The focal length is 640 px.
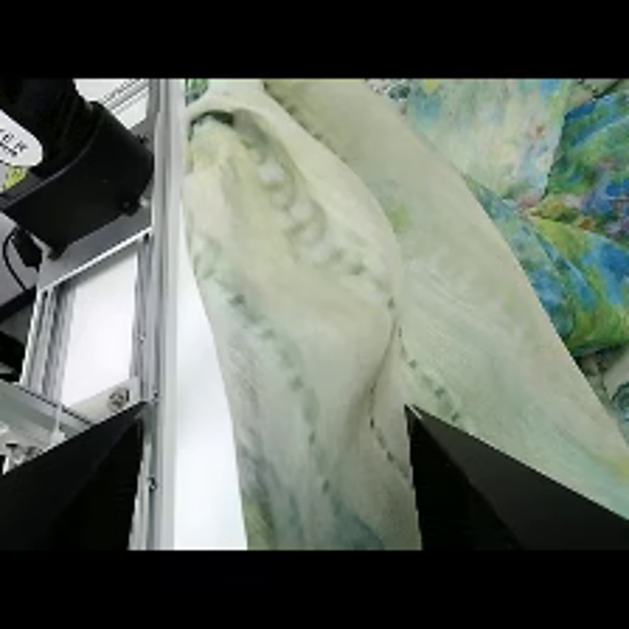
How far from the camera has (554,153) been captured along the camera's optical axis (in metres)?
0.387

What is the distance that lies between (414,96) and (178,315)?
0.258 metres

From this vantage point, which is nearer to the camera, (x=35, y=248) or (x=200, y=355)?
(x=200, y=355)

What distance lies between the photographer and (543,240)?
0.295m

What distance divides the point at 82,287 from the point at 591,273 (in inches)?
19.79

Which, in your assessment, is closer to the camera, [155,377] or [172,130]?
[155,377]

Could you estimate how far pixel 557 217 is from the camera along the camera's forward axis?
36.6cm

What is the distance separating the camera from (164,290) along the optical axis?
58.1 cm

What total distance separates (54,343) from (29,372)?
0.036m

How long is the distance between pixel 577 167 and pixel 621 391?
0.445ft

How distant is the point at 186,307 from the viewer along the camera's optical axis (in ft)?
1.814

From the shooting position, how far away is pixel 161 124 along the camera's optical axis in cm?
73.3

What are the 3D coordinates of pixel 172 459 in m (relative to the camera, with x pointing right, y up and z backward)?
(-0.074, -0.082, -0.476)

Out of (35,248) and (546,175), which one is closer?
(546,175)

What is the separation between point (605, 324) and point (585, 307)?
19mm

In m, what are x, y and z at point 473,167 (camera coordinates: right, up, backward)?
(0.130, 0.118, -0.419)

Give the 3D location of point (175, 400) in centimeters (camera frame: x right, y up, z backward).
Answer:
(-7.7, -4.0, -50.6)

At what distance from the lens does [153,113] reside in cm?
75.6

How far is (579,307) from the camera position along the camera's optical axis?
29.6 cm

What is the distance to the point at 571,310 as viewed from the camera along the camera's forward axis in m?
0.295

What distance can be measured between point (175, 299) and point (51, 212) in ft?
0.613

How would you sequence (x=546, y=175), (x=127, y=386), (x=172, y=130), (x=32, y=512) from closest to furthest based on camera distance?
1. (x=32, y=512)
2. (x=546, y=175)
3. (x=127, y=386)
4. (x=172, y=130)

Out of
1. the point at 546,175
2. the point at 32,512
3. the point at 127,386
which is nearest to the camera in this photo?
the point at 32,512
